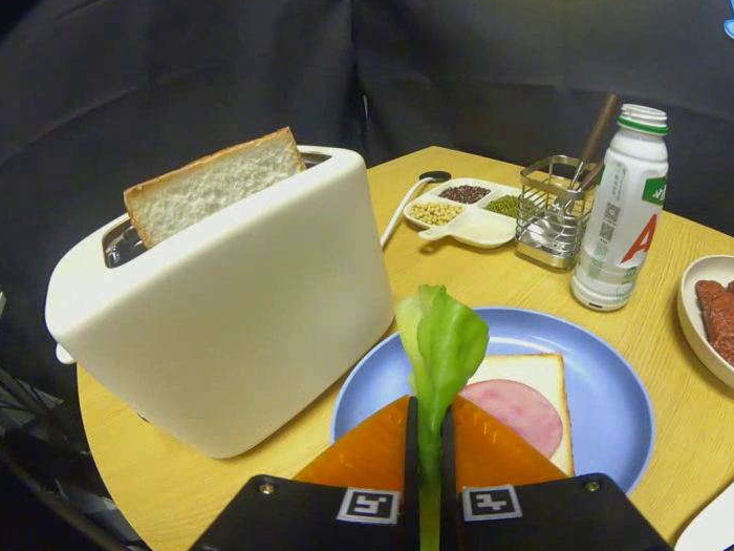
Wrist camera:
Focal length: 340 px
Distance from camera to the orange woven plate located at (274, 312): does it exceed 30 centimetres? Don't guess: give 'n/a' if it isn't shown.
n/a
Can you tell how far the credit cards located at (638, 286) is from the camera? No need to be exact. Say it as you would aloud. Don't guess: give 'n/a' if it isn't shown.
n/a
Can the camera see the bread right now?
yes
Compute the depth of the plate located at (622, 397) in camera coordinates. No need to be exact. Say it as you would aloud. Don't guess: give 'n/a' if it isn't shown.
seventeen centimetres
